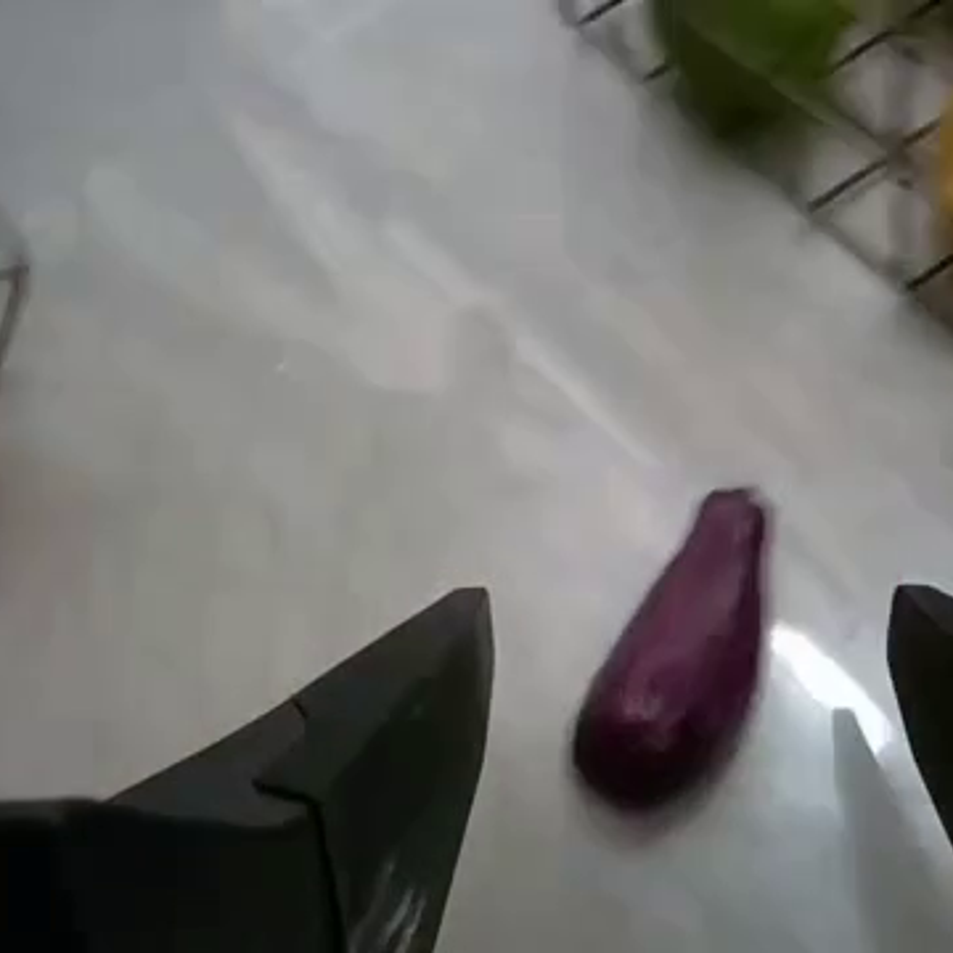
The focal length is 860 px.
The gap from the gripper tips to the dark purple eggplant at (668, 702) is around 0.03 meters.
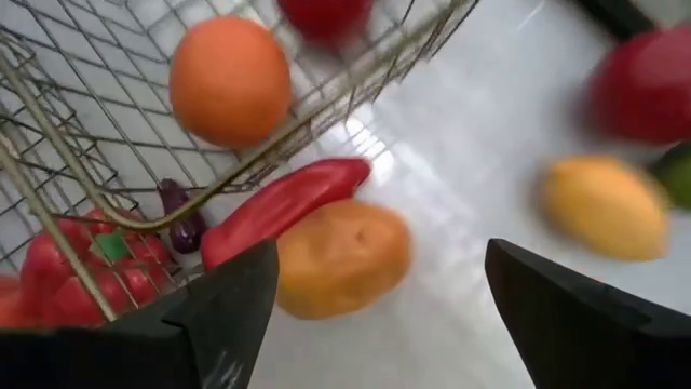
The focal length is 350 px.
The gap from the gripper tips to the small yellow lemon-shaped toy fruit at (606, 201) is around 0.18 meters.
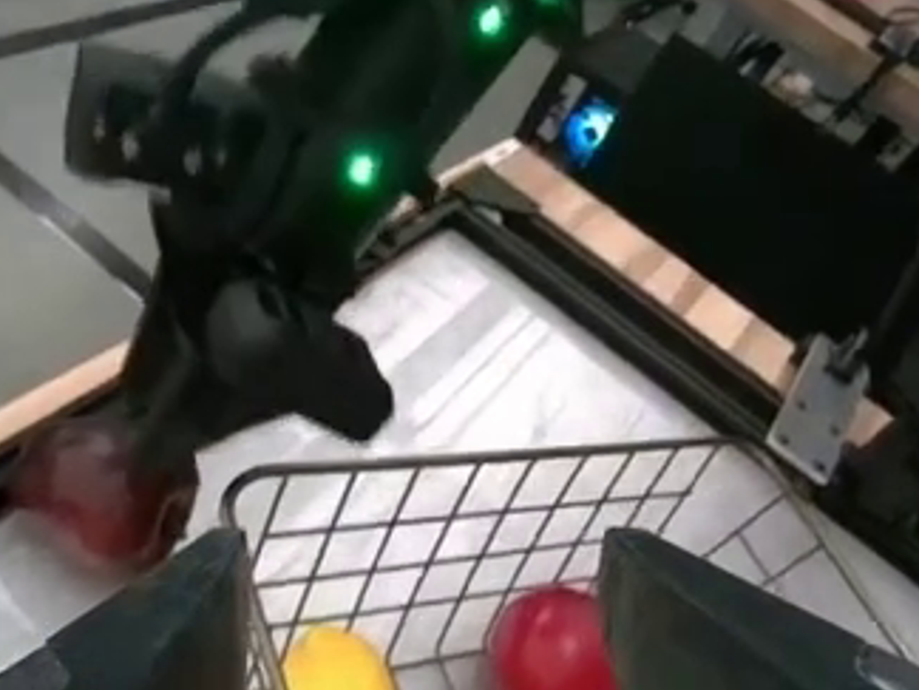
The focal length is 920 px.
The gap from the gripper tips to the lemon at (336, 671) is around 0.28 meters.
